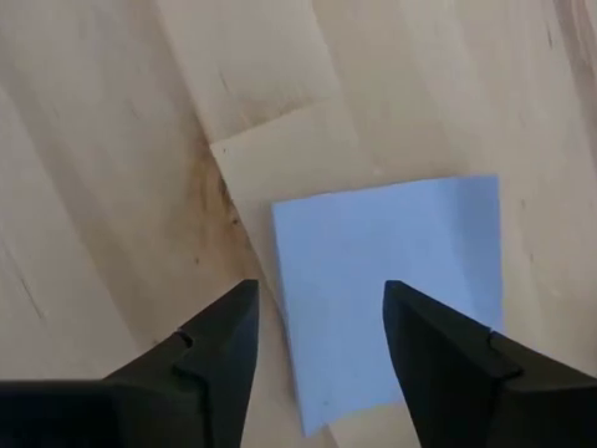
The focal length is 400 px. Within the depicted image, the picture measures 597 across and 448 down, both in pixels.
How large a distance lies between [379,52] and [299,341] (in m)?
0.090

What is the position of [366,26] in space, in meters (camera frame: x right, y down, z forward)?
(0.020, -0.058, 0.119)

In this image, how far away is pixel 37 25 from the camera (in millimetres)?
100

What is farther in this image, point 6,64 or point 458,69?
point 458,69

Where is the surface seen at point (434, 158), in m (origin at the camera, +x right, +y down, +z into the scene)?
(0.043, -0.021, 0.129)

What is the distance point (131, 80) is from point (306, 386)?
10.2 centimetres

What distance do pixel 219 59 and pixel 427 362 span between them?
0.304ft

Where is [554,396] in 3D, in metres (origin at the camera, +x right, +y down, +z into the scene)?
(0.031, 0.021, 0.049)

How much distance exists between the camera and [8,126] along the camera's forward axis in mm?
102

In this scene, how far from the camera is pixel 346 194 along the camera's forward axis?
0.398 ft

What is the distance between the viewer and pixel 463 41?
0.126 m

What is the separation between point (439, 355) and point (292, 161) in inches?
2.63

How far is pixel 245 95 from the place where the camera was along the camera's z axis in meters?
0.114

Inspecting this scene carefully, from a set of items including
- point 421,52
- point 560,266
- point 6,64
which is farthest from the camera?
point 560,266

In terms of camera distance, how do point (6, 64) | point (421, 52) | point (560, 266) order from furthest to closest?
point (560, 266) → point (421, 52) → point (6, 64)

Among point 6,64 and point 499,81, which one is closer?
point 6,64

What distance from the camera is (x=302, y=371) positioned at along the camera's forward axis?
0.123m

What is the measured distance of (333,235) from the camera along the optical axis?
12.0 cm

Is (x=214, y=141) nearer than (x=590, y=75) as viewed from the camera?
Yes

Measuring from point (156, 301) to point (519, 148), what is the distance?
125mm

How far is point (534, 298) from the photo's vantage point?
5.64 inches

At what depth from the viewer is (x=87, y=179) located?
0.107 meters

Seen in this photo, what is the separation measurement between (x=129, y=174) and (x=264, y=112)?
0.041 meters
